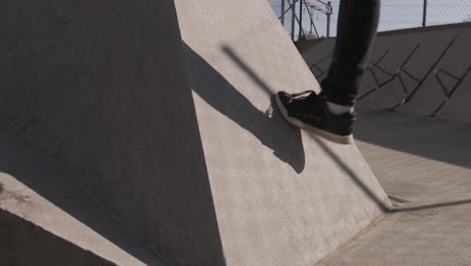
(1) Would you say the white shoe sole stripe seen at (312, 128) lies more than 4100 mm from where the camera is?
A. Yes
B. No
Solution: B. No
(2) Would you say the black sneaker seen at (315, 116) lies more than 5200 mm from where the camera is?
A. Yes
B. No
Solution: B. No
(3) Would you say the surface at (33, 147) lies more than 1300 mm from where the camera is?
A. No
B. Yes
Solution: B. Yes
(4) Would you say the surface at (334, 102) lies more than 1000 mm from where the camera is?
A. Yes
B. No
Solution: A. Yes
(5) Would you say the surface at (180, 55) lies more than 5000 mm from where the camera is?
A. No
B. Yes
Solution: A. No
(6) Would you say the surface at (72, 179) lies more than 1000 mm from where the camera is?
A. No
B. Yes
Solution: B. Yes
